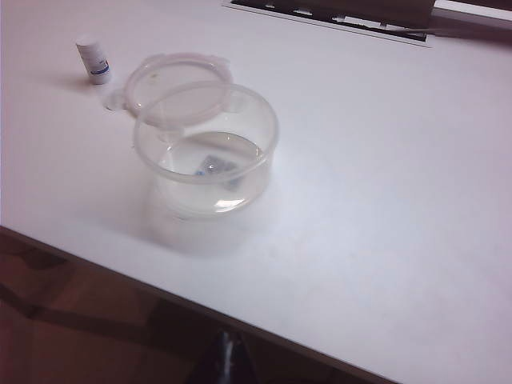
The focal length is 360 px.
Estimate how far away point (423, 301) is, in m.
0.352
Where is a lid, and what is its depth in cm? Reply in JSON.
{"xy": [172, 76], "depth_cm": 57.2}
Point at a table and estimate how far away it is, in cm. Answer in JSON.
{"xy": [384, 201], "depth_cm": 42.5}
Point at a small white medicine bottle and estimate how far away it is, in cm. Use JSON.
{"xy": [93, 60], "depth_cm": 52.5}
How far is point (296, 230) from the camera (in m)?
0.400
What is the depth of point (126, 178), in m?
0.444
